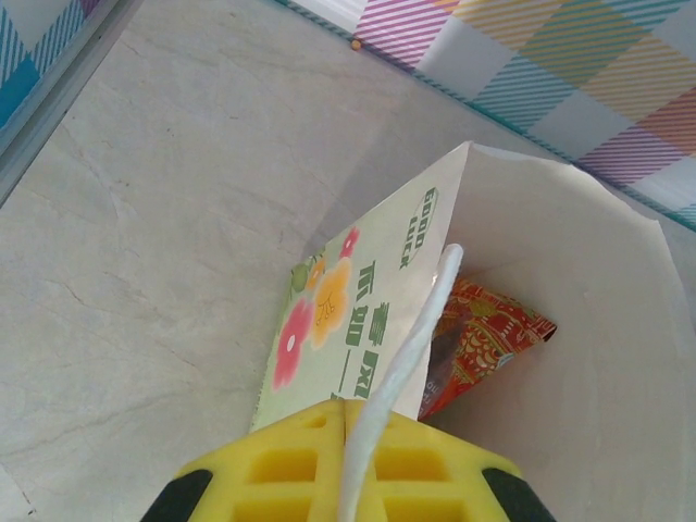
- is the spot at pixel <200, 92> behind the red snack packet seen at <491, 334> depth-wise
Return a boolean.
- True
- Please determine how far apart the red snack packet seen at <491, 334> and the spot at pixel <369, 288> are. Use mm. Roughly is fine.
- Best guess: 92 mm.
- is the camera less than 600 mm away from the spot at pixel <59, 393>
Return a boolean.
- True
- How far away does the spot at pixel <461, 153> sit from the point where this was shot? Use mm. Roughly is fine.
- It's 168 mm away.
